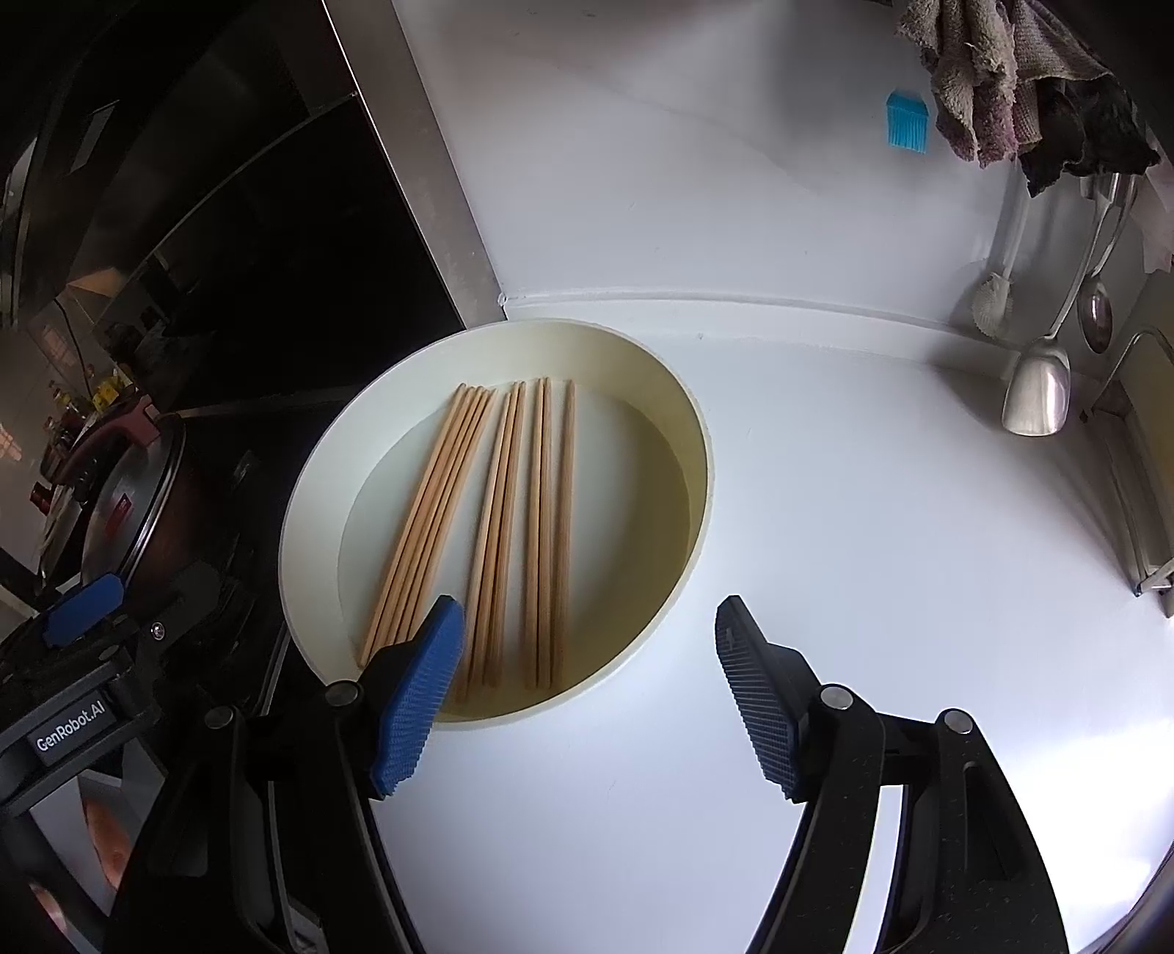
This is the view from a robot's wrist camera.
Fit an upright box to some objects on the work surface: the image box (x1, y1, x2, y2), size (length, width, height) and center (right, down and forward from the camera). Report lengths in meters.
- cream round pan: [280, 320, 712, 725], [0.285, 0.274, 0.073], [-0.068, 0.019, 0.295] m

